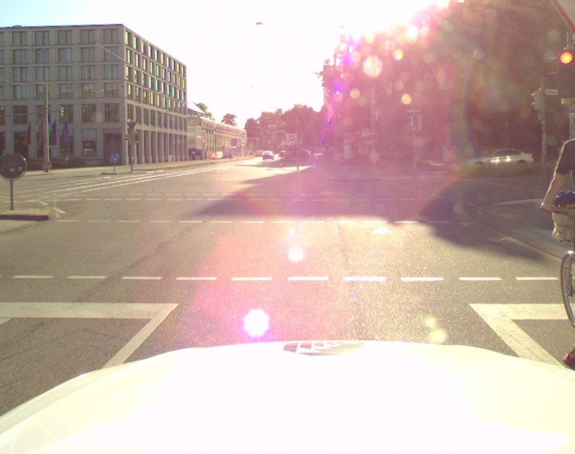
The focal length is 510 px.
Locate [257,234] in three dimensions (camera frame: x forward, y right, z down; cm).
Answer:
(988, -56, 10)

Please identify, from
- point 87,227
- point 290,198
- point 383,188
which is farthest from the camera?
point 383,188

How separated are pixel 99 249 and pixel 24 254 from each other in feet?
3.51

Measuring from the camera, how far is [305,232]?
9.88 meters

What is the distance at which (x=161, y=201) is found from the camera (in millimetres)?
16347

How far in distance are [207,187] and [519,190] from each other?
1261cm

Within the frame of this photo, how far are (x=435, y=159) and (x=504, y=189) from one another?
30615 mm

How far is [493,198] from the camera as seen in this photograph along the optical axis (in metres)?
15.9

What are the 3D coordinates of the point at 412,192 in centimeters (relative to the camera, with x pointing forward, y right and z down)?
(1810, 458, -124)

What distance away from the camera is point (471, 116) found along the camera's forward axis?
41050mm

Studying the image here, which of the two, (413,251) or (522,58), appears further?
(522,58)

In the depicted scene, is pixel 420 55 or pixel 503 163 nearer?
pixel 503 163

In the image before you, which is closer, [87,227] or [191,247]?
[191,247]

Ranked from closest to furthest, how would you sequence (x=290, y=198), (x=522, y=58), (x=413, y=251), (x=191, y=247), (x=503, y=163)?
(x=413, y=251) → (x=191, y=247) → (x=290, y=198) → (x=503, y=163) → (x=522, y=58)

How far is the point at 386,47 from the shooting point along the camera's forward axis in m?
43.4

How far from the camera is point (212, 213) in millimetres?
13103

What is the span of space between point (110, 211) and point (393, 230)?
7869mm

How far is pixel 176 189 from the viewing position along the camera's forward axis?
2102 cm

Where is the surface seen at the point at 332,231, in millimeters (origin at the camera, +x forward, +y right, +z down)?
(9990, 898, 68)

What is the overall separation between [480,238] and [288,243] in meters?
3.47

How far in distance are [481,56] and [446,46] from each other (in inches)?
126

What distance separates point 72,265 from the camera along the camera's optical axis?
742 centimetres

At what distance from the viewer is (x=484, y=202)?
14.8m
